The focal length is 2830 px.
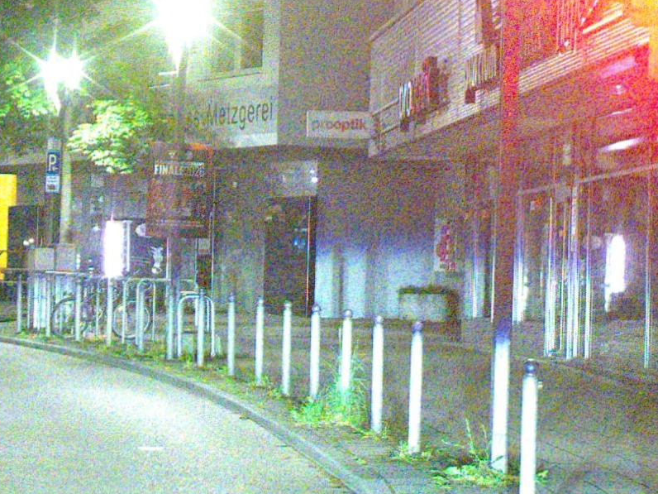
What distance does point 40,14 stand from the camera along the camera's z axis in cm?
5465

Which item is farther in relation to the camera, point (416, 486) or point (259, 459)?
point (259, 459)

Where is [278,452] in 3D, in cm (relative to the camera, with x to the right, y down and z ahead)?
(-37, 150, 2080)

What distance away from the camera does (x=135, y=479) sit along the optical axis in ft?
60.6

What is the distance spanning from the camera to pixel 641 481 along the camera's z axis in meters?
17.7

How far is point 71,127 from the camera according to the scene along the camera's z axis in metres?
55.6

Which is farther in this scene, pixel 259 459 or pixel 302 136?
pixel 302 136

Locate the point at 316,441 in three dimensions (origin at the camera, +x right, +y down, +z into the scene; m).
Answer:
(-0.09, 1.45, 21.34)

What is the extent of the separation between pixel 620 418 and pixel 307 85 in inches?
1179

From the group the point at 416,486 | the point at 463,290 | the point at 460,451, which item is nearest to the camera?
the point at 416,486

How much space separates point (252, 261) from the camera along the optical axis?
57.9 meters

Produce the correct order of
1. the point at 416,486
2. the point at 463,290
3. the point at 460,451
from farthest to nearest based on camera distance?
the point at 463,290 > the point at 460,451 > the point at 416,486

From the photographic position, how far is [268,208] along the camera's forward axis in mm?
57144

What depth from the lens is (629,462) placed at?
19170 millimetres

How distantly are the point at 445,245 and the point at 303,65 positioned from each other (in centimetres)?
464

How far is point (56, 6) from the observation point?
58.1 metres

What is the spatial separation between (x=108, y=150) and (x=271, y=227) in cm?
693

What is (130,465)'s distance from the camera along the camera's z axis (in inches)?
775

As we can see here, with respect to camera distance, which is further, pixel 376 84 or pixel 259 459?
pixel 376 84

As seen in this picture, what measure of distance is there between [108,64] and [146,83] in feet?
7.14

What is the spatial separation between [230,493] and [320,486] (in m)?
0.63

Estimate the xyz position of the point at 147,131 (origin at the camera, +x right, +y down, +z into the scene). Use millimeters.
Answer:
(-3345, -2125, 52221)

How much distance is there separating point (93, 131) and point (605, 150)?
22.3 metres
